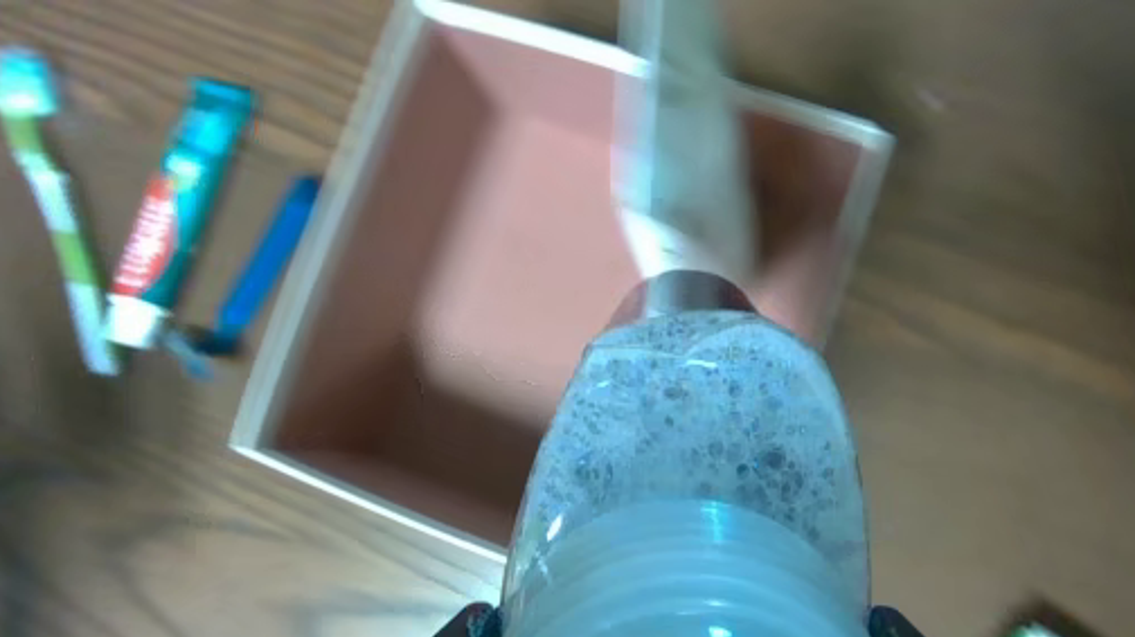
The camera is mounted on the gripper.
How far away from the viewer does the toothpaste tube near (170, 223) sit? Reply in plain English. The toothpaste tube near (170, 223) is at a depth of 36.6 cm.
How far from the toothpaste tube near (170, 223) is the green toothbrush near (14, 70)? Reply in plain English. The distance from the green toothbrush near (14, 70) to the toothpaste tube near (170, 223) is 14.4 cm.
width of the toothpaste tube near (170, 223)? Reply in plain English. The real-world width of the toothpaste tube near (170, 223) is close to 3.3 cm.
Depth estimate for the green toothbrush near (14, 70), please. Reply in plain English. The z-distance from the camera to the green toothbrush near (14, 70) is 39.7 cm.
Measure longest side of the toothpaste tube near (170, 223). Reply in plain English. In real life, the toothpaste tube near (170, 223) is about 14.6 cm long.
